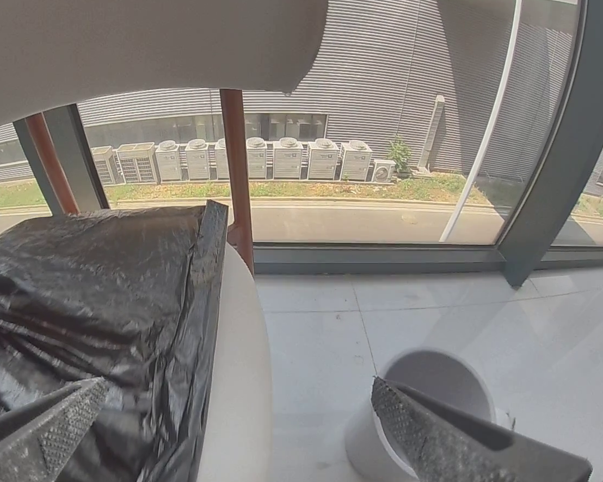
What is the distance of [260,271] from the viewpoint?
868 millimetres

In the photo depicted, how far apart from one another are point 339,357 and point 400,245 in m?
0.462

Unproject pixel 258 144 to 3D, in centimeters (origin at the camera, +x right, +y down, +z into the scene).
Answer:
(-10.1, -24.5, 69.0)

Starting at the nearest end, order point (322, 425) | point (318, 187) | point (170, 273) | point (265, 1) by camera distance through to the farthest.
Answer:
point (265, 1) < point (170, 273) < point (322, 425) < point (318, 187)

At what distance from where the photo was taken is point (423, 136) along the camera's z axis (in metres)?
0.740

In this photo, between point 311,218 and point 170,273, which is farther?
point 311,218

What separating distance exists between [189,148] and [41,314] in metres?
0.581

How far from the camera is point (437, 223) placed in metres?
0.951

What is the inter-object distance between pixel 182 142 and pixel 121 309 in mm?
556

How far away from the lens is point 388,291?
2.934 ft

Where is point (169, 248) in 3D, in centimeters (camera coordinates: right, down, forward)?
(-14.2, 0.8, 28.3)

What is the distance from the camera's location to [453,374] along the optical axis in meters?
0.476

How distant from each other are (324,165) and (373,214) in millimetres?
237

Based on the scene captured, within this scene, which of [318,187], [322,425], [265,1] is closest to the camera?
[265,1]

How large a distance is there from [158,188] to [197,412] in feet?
2.281

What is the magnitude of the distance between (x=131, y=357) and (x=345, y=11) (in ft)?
2.357

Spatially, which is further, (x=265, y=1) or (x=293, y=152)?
(x=293, y=152)

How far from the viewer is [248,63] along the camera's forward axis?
0.627 feet

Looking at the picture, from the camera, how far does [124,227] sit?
0.281m

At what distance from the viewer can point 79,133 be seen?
549mm

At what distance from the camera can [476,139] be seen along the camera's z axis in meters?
0.764

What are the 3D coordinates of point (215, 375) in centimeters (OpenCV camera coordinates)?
(-6.8, 11.3, 21.4)
